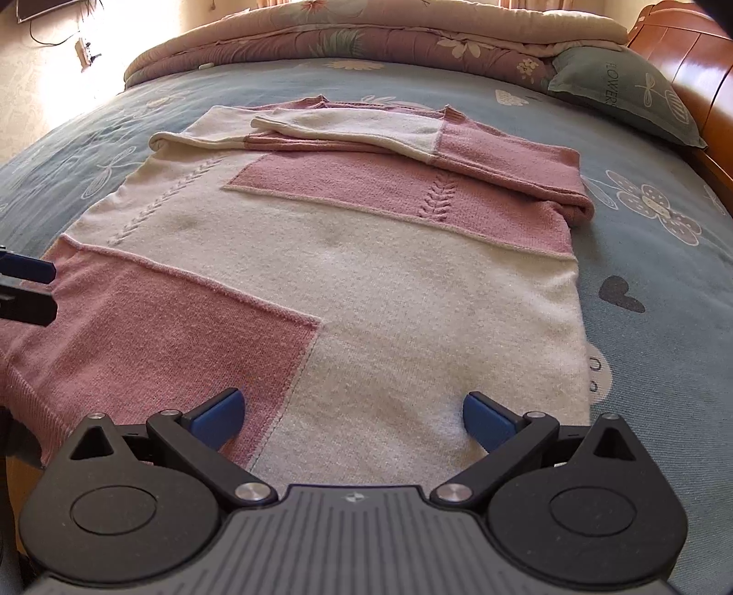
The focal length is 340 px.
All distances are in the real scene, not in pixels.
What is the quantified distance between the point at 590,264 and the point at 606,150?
0.38 metres

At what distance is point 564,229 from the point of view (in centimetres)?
21.1

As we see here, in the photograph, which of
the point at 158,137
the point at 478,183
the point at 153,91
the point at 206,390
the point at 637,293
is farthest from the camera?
the point at 153,91

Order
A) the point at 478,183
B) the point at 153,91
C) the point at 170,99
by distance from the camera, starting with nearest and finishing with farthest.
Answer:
1. the point at 478,183
2. the point at 170,99
3. the point at 153,91

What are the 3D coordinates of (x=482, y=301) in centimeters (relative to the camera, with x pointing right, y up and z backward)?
(7.2, 0.7, -18.3)

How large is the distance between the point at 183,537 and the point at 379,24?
107.3cm

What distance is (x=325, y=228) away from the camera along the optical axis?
22.5cm

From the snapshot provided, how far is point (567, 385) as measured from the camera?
141mm

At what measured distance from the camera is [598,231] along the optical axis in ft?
0.77

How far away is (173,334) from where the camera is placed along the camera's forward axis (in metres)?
0.17

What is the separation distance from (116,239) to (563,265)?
1.098 feet

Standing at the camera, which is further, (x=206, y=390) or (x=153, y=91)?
(x=153, y=91)

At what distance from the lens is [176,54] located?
909 millimetres

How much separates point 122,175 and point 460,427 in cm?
44.2

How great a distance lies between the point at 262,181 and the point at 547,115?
1.760ft

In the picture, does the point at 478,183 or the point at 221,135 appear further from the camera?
the point at 221,135

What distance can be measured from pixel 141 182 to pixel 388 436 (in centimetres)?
34.7

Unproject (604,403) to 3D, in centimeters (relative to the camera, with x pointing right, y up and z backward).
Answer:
(13.2, -4.7, -14.0)

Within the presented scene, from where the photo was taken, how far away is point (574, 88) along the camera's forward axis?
51.2cm

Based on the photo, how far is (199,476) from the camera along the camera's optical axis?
0.06 m

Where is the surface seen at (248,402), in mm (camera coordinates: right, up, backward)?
(-48, -40, -148)

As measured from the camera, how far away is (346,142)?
0.30 m

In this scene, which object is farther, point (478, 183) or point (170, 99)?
point (170, 99)
